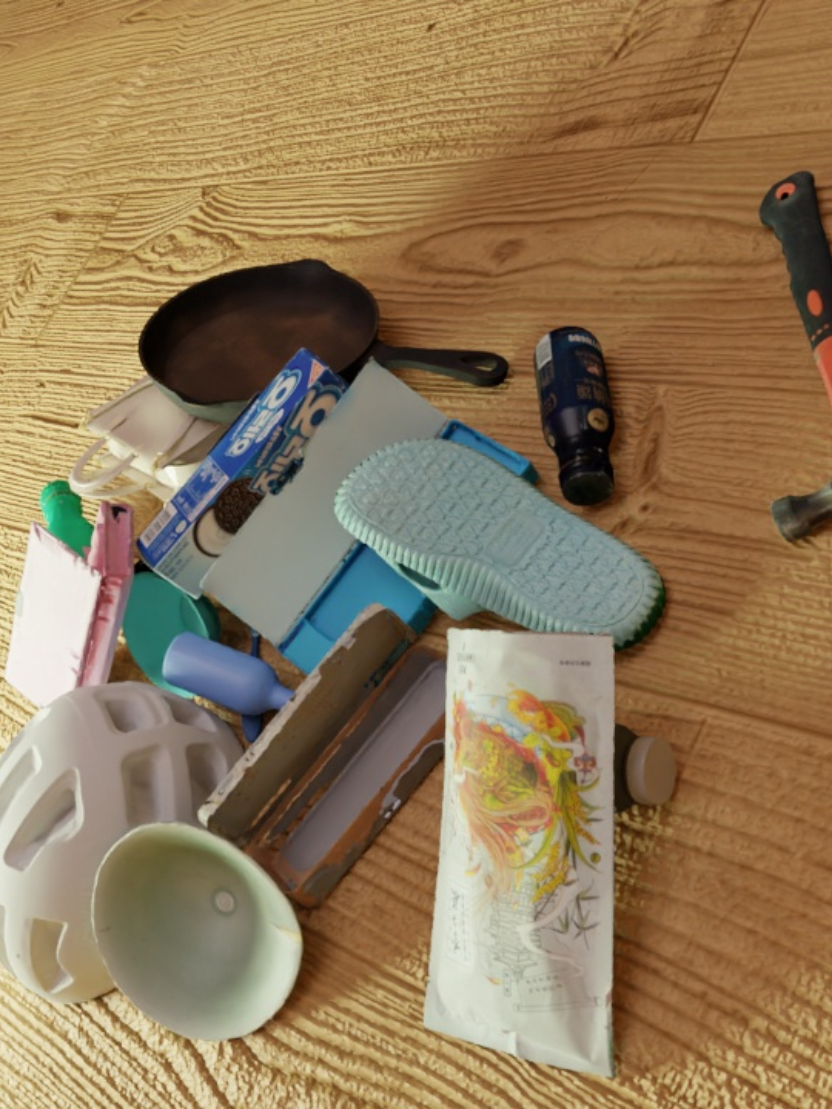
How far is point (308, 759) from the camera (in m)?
1.018
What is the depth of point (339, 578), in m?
1.132
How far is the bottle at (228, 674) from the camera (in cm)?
118.6
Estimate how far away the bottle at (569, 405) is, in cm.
111.3
